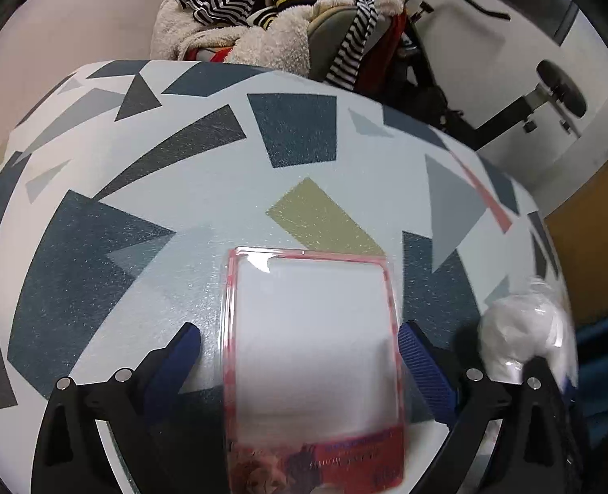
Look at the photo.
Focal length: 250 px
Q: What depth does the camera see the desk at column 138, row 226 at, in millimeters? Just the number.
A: 133
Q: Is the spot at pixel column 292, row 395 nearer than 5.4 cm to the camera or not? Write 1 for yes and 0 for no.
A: 0
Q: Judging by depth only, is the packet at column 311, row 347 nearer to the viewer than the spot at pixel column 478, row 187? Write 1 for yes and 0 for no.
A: 1
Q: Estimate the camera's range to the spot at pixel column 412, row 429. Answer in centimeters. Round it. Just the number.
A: 11
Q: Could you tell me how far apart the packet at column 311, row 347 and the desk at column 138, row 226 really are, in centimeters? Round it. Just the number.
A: 13
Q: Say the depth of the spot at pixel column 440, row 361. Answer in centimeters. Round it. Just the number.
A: 8
